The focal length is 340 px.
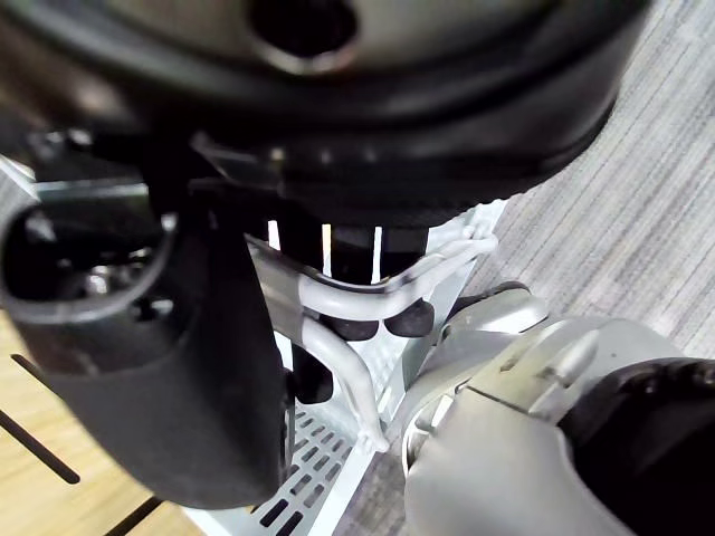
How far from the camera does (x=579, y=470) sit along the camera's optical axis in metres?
0.110

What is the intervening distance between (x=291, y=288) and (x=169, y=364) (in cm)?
4.0

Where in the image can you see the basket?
(306,451)

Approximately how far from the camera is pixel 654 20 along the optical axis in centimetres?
52.4

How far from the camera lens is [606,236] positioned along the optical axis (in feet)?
1.934

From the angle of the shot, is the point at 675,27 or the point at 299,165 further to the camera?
the point at 675,27

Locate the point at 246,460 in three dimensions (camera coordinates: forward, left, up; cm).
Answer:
(6.5, 2.2, -3.6)

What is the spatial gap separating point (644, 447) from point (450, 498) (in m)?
0.069

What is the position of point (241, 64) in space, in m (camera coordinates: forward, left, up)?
(0.039, 0.014, 0.025)

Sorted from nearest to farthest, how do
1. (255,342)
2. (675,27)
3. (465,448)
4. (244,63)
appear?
1. (244,63)
2. (255,342)
3. (465,448)
4. (675,27)

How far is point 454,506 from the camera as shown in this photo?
0.419 ft

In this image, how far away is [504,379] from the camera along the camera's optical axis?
158 mm

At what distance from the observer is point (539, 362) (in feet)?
0.486

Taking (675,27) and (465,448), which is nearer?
(465,448)

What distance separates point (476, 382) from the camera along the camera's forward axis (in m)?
0.174

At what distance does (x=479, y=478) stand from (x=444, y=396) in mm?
84

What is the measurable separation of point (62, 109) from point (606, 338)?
6.93 inches

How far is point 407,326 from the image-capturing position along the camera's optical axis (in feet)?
0.394
